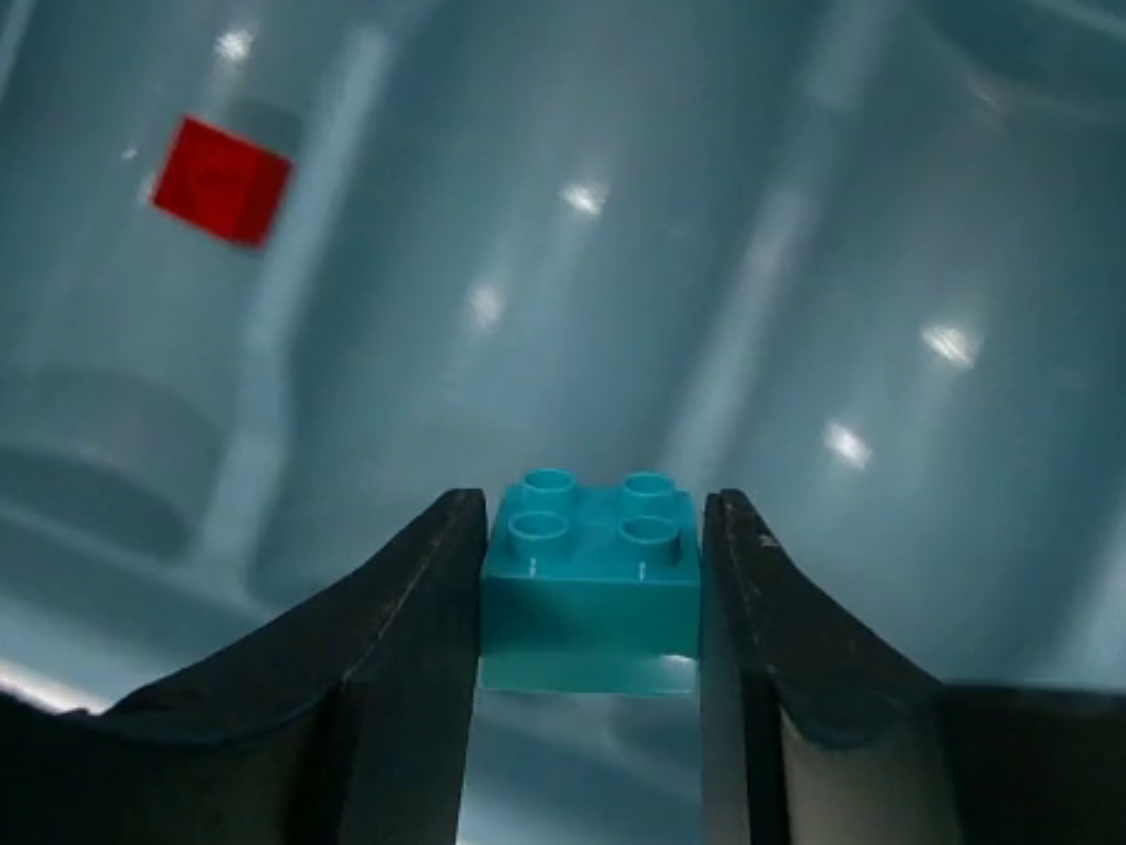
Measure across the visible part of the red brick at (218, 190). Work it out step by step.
True span ≈ 3.2 cm
Edges: (202, 230), (241, 138)
Span in pixels = √((241 − 202)² + (230 − 138)²) = 100 px
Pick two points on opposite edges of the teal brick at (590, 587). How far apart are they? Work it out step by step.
True span ≈ 2.9 cm
Edges: (588, 690), (593, 486)
Span in pixels = √((593 − 588)² + (690 − 486)²) = 204 px
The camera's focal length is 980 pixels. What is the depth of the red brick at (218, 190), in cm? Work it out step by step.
Depth = focal length × true span / span in pixels = 980 × 3.2 / 100 = 31.4 cm
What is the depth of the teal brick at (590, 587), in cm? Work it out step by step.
Depth = focal length × true span / span in pixels = 980 × 2.9 / 204 = 13.9 cm
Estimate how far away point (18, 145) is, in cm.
29.9
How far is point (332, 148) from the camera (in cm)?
25.4
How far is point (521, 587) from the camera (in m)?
0.129
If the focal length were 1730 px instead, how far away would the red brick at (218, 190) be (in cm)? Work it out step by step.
Depth = focal length × true span / span in pixels = 1730 × 3.2 / 100 = 55.4 cm
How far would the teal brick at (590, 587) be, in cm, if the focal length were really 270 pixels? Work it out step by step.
Depth = focal length × true span / span in pixels = 270 × 2.9 / 204 = 3.8 cm
